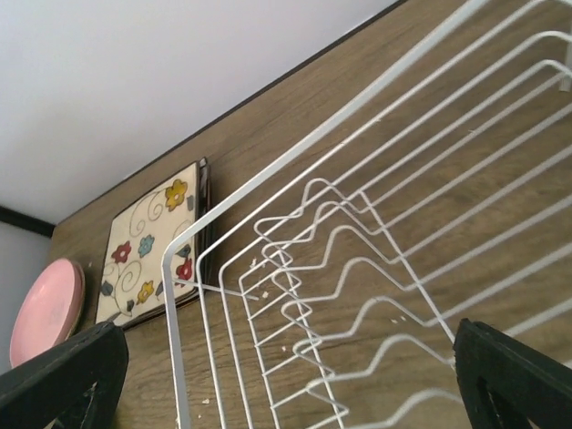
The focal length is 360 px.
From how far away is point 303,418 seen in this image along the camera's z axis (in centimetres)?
32.3

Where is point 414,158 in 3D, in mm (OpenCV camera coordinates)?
(131, -57, 362)

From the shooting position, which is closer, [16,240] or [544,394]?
[544,394]

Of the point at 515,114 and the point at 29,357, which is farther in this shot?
the point at 29,357

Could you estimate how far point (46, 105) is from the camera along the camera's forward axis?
0.598 meters

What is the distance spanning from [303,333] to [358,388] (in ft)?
0.243

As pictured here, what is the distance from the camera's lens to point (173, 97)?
60.8 cm

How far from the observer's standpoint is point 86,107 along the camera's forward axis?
2.004ft

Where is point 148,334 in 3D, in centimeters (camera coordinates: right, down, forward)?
(-19.8, 17.2, 50.5)

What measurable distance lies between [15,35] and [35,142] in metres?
0.230

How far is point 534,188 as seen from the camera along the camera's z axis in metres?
0.289

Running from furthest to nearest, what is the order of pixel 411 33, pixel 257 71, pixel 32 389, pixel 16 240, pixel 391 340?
pixel 16 240 → pixel 257 71 → pixel 411 33 → pixel 391 340 → pixel 32 389

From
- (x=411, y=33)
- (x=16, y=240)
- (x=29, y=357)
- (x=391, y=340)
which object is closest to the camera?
(x=391, y=340)

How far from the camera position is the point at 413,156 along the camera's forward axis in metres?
0.344

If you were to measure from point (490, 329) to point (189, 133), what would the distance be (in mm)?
670

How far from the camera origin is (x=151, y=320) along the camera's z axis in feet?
1.681

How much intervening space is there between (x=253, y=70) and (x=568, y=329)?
1.711ft

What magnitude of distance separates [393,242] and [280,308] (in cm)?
13.9

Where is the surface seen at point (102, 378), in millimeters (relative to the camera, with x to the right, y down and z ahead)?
(-44, 39, 84)

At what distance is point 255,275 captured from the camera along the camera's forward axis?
42.3cm

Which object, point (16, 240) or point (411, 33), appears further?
point (16, 240)

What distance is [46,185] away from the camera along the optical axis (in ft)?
2.560

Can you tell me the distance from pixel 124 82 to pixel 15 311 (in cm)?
60.8
